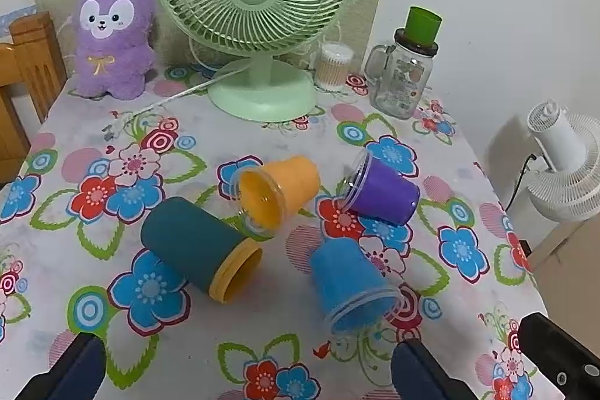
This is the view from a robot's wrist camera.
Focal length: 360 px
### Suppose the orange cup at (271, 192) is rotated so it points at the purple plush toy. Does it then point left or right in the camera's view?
left

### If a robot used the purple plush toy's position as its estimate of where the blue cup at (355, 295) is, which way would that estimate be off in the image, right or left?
left

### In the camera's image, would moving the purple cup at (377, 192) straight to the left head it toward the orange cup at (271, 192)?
yes

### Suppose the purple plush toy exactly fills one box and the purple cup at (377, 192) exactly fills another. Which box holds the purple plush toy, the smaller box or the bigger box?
the bigger box

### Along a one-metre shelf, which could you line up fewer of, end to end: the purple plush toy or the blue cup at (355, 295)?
the purple plush toy

